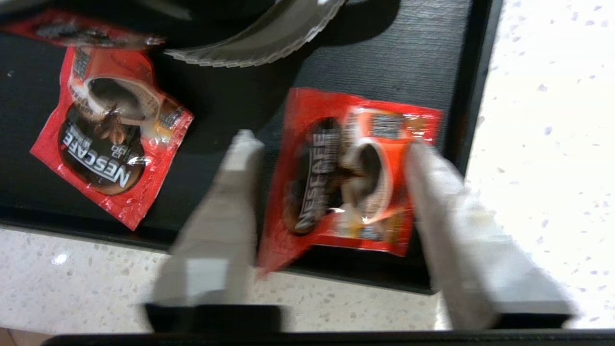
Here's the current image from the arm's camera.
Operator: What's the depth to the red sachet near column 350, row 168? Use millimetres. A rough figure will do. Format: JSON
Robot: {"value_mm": 124}
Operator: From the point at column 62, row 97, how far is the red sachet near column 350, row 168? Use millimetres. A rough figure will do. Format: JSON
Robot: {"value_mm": 130}
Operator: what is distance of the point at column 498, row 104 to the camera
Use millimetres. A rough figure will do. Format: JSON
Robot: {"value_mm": 115}
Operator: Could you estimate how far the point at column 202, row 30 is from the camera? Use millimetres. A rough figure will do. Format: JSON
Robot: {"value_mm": 115}
